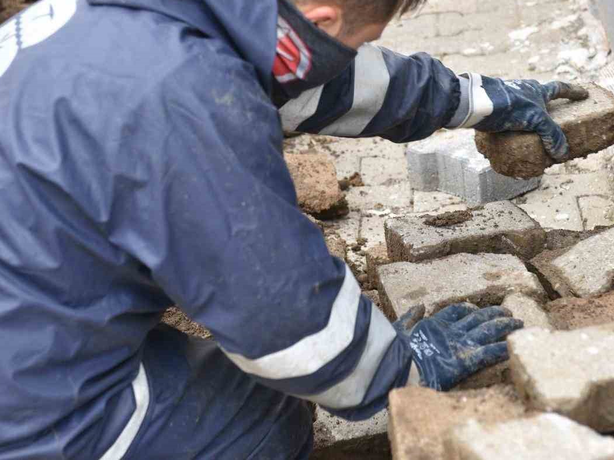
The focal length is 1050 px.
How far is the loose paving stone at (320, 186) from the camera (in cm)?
461.3
